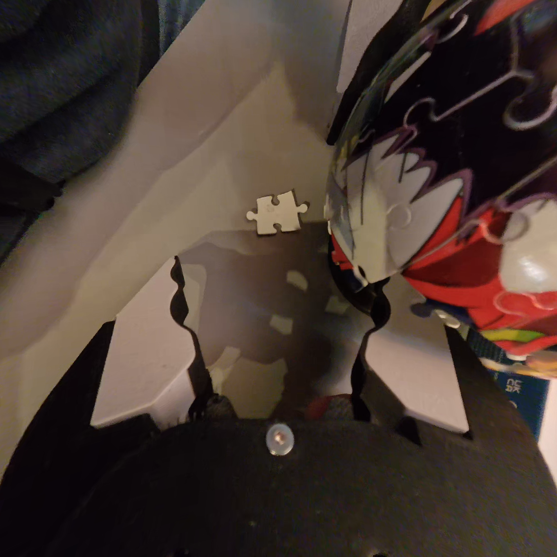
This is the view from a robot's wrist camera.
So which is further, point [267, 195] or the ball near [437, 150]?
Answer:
Point [267, 195]
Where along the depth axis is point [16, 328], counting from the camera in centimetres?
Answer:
Around 13.2 cm
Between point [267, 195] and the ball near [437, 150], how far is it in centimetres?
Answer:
Around 12.1 cm
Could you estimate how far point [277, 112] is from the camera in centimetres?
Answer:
Around 17.3 cm
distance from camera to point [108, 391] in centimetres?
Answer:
Around 6.2 cm
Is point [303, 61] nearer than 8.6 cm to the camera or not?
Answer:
No
